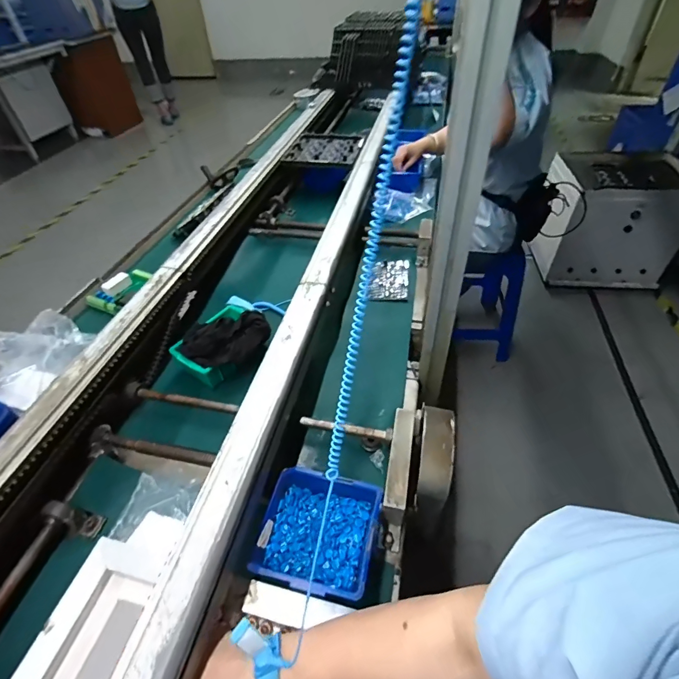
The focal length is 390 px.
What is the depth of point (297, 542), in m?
0.428
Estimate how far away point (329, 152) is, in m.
1.098
